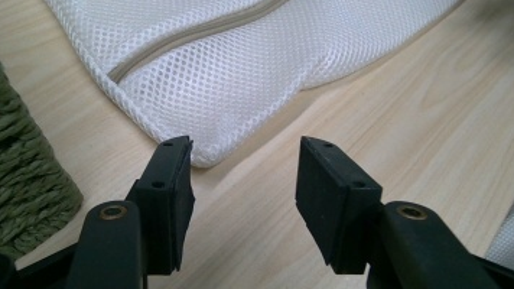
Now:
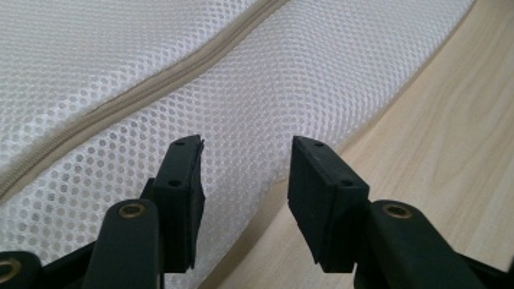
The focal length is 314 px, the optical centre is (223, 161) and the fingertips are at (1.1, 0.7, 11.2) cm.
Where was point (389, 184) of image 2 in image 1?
[388, 101]
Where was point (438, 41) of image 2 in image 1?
[435, 15]
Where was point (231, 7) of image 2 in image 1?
out of view
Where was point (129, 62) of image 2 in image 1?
[210, 4]
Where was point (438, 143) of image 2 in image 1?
[428, 81]
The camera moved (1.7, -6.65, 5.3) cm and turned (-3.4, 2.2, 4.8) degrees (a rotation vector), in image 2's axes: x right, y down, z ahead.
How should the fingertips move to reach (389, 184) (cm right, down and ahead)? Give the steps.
In image 1: (388, 101)
Lens distortion: small
Without the rotation = (388, 101) rotated by (3.4, -2.2, -4.8) degrees = (369, 70)
Disparity in y = 70 - 184 = -114 px
Pixels from centre = 70 - 161 = -91 px
Depth = (focal length · move down - pixels from centre · move ahead) / disparity = (314 · (-6.65) - (-91) · 5.3) / (-114) = (-2088.1 - (-482.3)) / (-114) = -1605.8 / (-114) = 14.1 cm
Right of the camera = (x - centre x) · depth / focal length = (389 - 223) · 14.1 / 314 = 7.5 cm
Down from the camera = (y - centre y) · depth / focal length = (184 - 161) · 14.1 / 314 = 1.0 cm
Offset = (right, down, depth) - fingertips = (7.5, 1.0, 14.1) - (1.1, 0.7, 11.2) = (6.4, 0.3, 2.9) cm
Would closing now pinch that exact spot? no
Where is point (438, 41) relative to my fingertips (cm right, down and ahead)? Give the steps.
In image 1: (435, 15)
Lens distortion: small
Without the rotation = (435, 15) rotated by (3.4, -2.2, -4.8) degrees = (410, -21)
Disparity in y = -21 - 41 = -62 px
Pixels from centre = -21 - 161 = -182 px
Depth = (focal length · move down - pixels from centre · move ahead) / disparity = (314 · (-6.65) - (-182) · 5.3) / (-62) = (-2088.1 - (-964.6)) / (-62) = -1123.5 / (-62) = 18.1 cm
Right of the camera = (x - centre x) · depth / focal length = (438 - 223) · 18.1 / 314 = 12.4 cm
Down from the camera = (y - centre y) · depth / focal length = (41 - 161) · 18.1 / 314 = -6.9 cm
Offset = (right, down, depth) - fingertips = (12.4, -6.9, 18.1) - (1.1, 0.7, 11.2) = (11.3, -7.6, 6.9) cm
Would closing now pinch that exact spot? no
